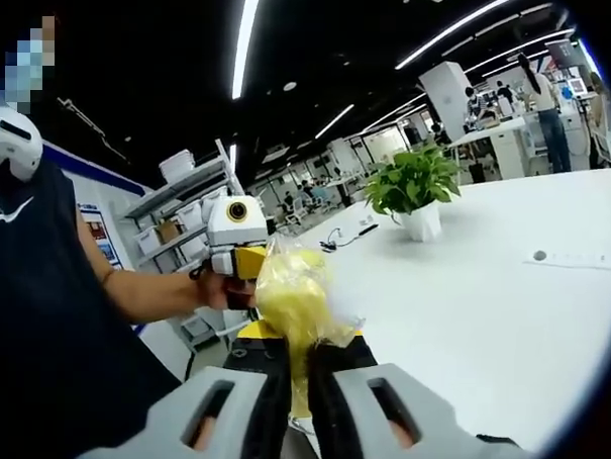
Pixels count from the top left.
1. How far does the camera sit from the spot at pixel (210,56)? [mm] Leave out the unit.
1523
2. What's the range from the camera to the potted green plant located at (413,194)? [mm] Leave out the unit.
546
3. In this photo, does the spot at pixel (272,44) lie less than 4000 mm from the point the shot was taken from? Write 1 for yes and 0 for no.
1
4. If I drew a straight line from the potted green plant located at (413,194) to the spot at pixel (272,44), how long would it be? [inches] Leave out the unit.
98.3
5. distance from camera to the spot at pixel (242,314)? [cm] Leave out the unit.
119.9
